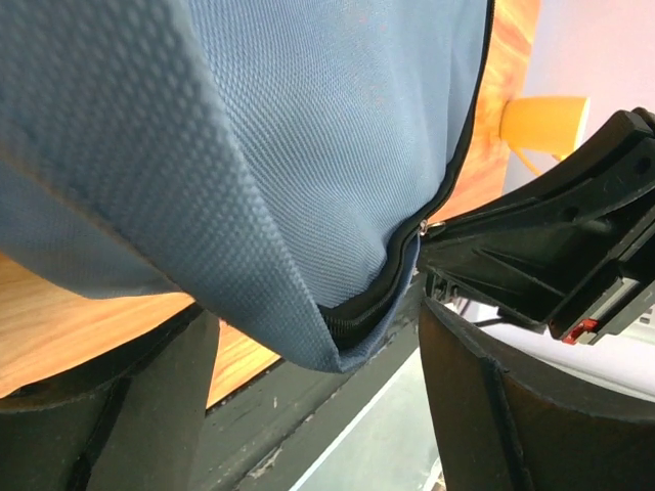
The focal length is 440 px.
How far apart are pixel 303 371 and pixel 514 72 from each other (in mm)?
556

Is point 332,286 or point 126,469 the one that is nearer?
point 126,469

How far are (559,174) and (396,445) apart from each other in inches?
17.84

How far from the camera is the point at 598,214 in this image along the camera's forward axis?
7.43 inches

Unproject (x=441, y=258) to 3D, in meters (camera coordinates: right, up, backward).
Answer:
(0.059, -0.007, -0.230)

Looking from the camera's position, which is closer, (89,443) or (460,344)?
(89,443)

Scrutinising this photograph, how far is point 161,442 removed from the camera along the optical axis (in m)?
0.092

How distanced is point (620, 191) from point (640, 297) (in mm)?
50

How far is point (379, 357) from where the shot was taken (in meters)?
0.428

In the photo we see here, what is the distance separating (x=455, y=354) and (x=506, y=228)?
0.124 metres

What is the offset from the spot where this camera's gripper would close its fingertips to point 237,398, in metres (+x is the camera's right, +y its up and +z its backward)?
(-0.048, -0.069, -0.102)

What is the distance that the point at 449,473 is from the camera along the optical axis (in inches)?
4.29

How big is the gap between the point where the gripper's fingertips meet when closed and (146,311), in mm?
79

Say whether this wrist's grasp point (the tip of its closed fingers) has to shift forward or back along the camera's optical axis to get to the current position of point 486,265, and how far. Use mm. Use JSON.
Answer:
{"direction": "forward", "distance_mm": 78}

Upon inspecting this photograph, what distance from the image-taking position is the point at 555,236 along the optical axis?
20.8cm

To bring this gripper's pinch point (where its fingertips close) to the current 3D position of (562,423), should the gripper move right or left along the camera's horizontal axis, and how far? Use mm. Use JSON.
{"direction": "right", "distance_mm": 35}

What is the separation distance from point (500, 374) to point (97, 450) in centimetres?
7.0

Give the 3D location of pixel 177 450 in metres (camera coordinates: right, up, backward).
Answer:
(-0.035, -0.048, -0.102)

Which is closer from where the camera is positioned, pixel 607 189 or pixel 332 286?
pixel 332 286

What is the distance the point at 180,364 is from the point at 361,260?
0.073 metres

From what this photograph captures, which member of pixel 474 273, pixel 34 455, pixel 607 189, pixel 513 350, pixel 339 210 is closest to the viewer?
pixel 34 455

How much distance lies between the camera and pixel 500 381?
0.080 metres

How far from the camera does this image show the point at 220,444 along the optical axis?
0.246m

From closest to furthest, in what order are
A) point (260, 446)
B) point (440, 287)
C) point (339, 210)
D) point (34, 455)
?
point (34, 455) < point (339, 210) < point (260, 446) < point (440, 287)

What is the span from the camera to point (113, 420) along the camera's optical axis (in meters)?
0.070

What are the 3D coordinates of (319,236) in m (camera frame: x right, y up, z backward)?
(-0.002, 0.003, -0.136)

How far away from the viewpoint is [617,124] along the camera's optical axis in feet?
0.660
